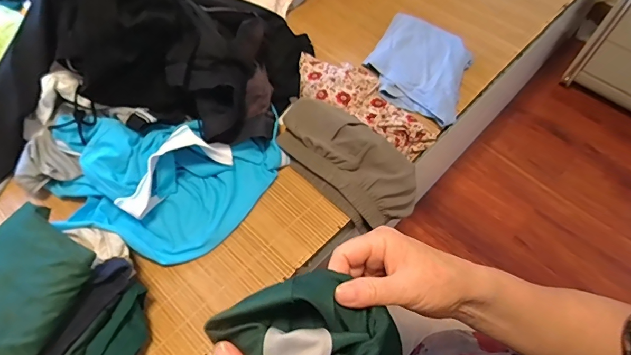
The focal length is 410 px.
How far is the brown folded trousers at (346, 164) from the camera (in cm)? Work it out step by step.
Opposite edges: (290, 105), (409, 215)
Real size ≈ 32.6 cm
Apparent size = sqrt((409 - 290)^2 + (215 - 105)^2) = 162 px
Depth = focal length * real size / apparent size = 410 * 32.6 / 162 = 82.5 cm
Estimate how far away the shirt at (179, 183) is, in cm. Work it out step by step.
Opposite edges: (53, 134), (281, 165)
Real size ≈ 43.7 cm
Apparent size = sqrt((281 - 53)^2 + (165 - 134)^2) = 230 px
Depth = focal length * real size / apparent size = 410 * 43.7 / 230 = 77.9 cm
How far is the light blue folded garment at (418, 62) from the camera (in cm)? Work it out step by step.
Opposite edges: (363, 61), (457, 104)
Real size ≈ 24.3 cm
Apparent size = sqrt((457 - 363)^2 + (104 - 61)^2) = 103 px
Depth = focal length * real size / apparent size = 410 * 24.3 / 103 = 96.7 cm
